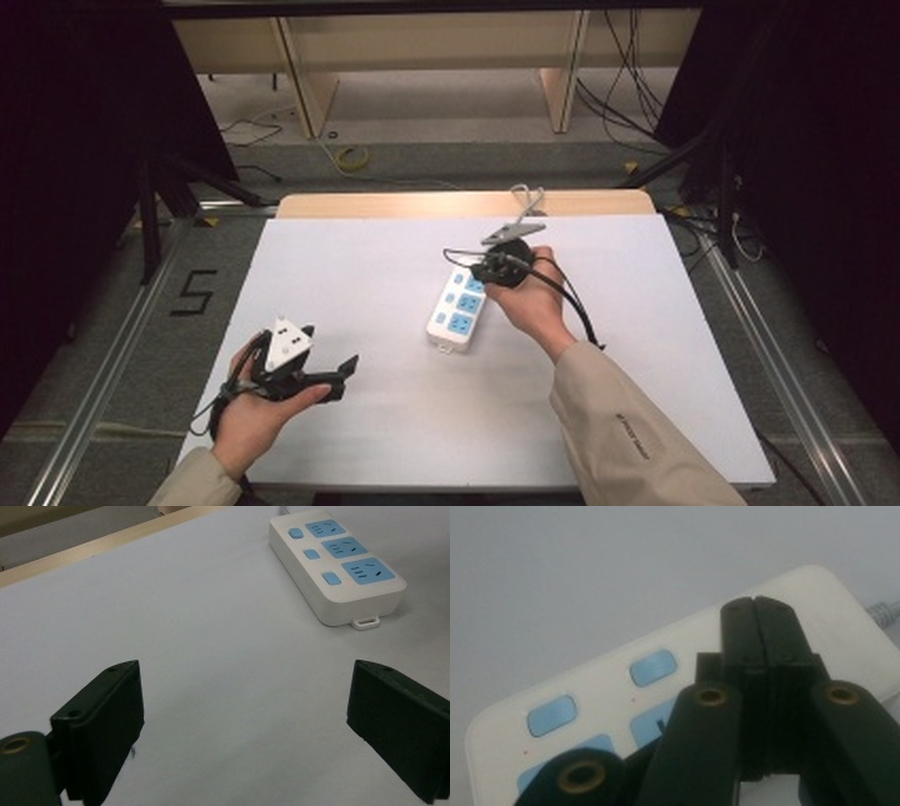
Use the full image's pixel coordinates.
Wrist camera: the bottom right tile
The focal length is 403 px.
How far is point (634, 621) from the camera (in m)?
0.21
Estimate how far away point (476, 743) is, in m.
0.15
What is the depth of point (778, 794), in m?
0.16
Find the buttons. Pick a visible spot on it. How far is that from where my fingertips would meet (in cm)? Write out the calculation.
Where the fingertips would meet: pixel (749, 634), depth ≈ 11.2 cm
Buttons: pixel (654, 666), depth ≈ 16.0 cm
Ahead = object depth − fingertip depth = 16.0 − 11.2 = 4.8 cm
Right of the fingertips ≈ -3.4 cm
Down from the fingertips ≈ 1.6 cm
Distance = √(ahead² + right² + down²) = √(4.8² + (-3.4)² + 1.6²) = 6.1 cm
